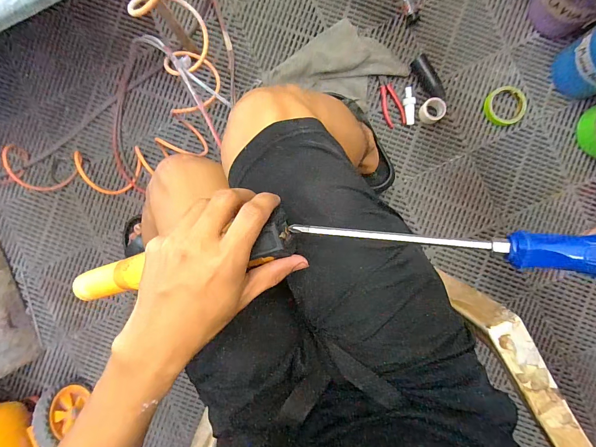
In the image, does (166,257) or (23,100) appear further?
(23,100)

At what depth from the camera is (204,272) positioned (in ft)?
0.70

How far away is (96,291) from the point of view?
368mm

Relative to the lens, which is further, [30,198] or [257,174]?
[30,198]

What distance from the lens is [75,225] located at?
828 mm

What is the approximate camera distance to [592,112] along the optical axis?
0.76 meters

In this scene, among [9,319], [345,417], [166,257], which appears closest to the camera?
[166,257]

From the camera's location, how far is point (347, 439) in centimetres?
31.6

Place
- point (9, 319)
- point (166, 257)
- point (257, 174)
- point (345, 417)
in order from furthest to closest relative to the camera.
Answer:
1. point (9, 319)
2. point (345, 417)
3. point (257, 174)
4. point (166, 257)

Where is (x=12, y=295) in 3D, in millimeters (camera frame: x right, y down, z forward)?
(-740, 185, 801)

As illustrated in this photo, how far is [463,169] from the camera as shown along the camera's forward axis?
0.80 m

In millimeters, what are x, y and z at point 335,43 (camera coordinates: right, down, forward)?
(95, -451, 772)

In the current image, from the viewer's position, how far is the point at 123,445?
23.3 centimetres

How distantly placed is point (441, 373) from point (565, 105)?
0.82 meters

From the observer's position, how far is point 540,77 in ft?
2.59

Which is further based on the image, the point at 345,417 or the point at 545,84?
the point at 545,84

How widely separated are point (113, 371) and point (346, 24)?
2.867 ft

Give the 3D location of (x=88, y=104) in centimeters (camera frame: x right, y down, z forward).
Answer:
(-55.2, -31.4, 81.5)

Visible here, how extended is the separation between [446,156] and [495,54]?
0.29m

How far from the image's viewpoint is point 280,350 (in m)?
0.35

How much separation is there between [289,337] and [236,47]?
2.477ft

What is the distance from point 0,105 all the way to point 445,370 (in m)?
1.13

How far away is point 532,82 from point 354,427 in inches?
36.14
